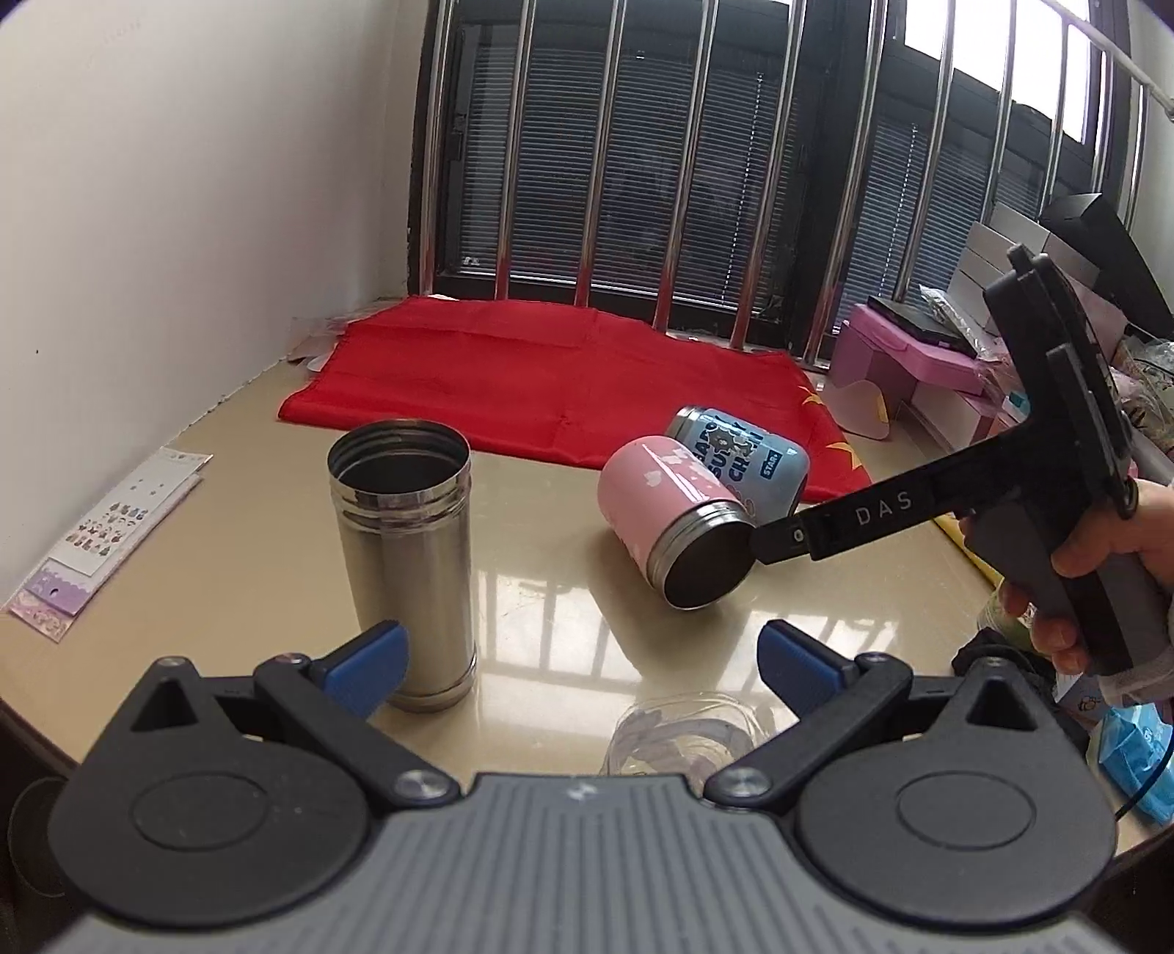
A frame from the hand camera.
[request] If a person has spotted the pink cup @ (x=682, y=528), is looking rightward in the picture the right advice for finding the tall steel cup @ (x=425, y=568)?
[a] no
[b] yes
[reply] [a]
[request] If a fog effect that thickens with distance were added to this image, which of the pink cup @ (x=682, y=528) or the tall steel cup @ (x=425, y=568) would look more washed out?
[a] the tall steel cup
[b] the pink cup
[reply] [b]
[request] Would nudging the tall steel cup @ (x=425, y=568) leftward in the camera's view give it more room from the pink cup @ (x=682, y=528)?
[a] no
[b] yes
[reply] [b]
